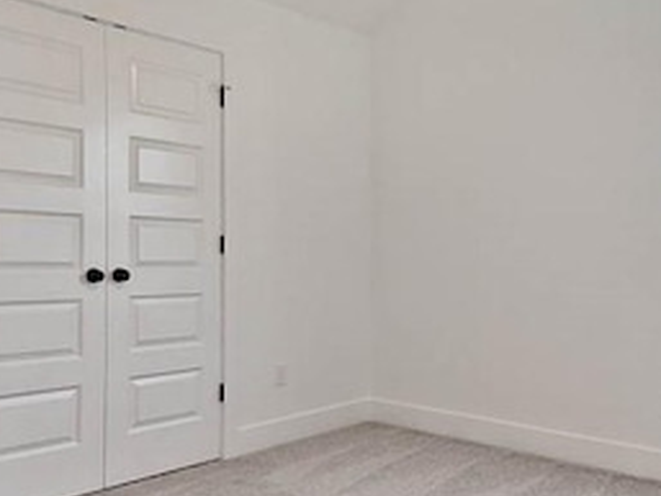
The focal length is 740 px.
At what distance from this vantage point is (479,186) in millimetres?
4183

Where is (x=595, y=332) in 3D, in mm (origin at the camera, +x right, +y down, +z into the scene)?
(1364, 433, 3672)

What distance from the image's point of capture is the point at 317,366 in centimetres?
450

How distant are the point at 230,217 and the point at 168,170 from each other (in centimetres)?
43

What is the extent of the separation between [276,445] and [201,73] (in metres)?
2.07

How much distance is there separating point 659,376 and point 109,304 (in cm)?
263

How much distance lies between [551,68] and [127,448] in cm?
286

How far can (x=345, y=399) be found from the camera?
4.64m

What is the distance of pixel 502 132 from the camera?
13.4ft

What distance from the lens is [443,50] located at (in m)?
4.36

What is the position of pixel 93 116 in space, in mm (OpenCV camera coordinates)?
(-1063, -604, 3533)

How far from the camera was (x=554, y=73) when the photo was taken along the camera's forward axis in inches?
150

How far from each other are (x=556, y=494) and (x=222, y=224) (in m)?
2.16

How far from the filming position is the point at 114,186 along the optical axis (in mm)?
3621

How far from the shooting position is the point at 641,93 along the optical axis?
348cm

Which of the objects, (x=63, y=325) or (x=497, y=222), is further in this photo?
(x=497, y=222)

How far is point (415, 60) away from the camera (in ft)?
14.8

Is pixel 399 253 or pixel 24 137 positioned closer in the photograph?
pixel 24 137

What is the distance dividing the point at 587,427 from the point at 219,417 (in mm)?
1918

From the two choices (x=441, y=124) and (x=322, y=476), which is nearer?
(x=322, y=476)

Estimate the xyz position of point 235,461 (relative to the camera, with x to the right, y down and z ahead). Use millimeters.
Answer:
(-474, 1112, 3979)
